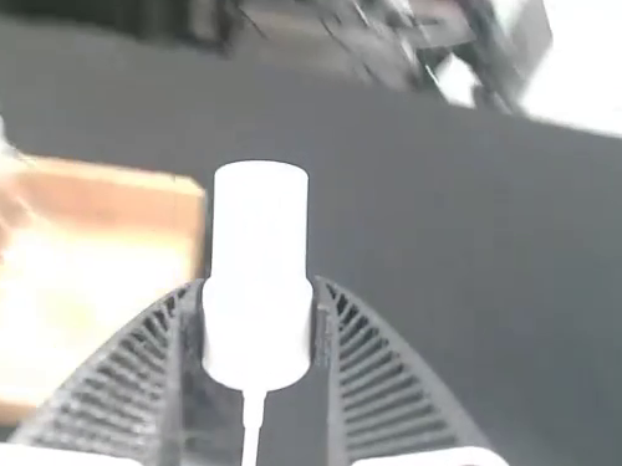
Depth to the spot at [505, 285], please. Round it.
Answer:
Depth: 40 cm.
Point to the box floor. Answer absent if you can't see it.
Answer:
[60, 283]
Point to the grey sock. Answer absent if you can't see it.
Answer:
absent
